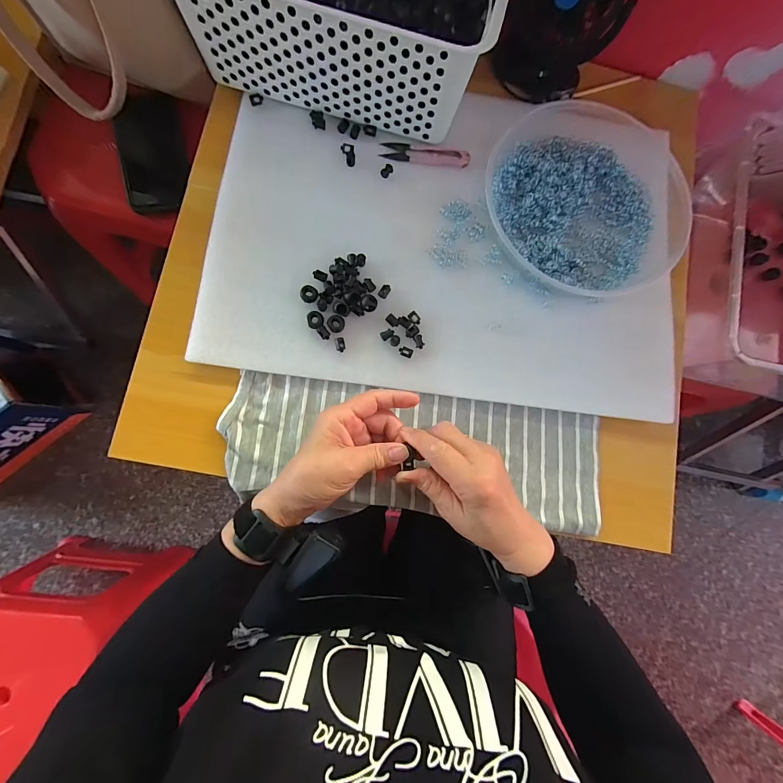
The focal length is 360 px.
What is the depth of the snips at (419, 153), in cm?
41.1
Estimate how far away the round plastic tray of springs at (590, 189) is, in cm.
40.2
